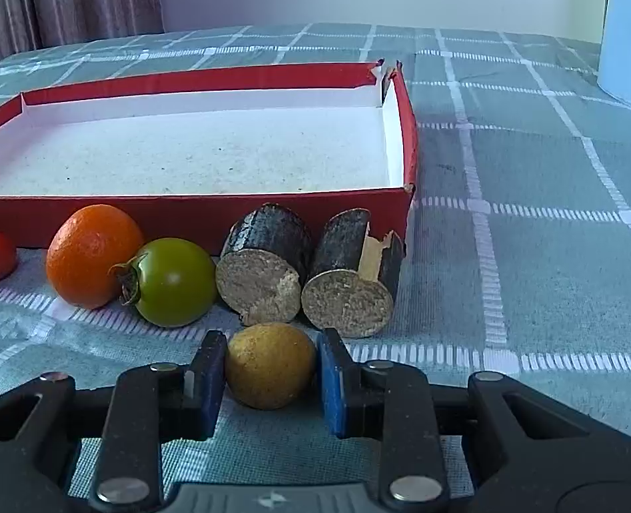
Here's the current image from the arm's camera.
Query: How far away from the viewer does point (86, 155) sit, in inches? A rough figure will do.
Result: 13in, roughly.
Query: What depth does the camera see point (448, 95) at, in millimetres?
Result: Estimated at 390mm.
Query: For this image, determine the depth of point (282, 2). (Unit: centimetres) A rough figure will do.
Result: About 117cm from the camera.
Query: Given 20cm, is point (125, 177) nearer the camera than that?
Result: no
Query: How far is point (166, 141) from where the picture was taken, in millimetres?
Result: 332mm from the camera.
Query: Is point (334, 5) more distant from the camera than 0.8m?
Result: yes
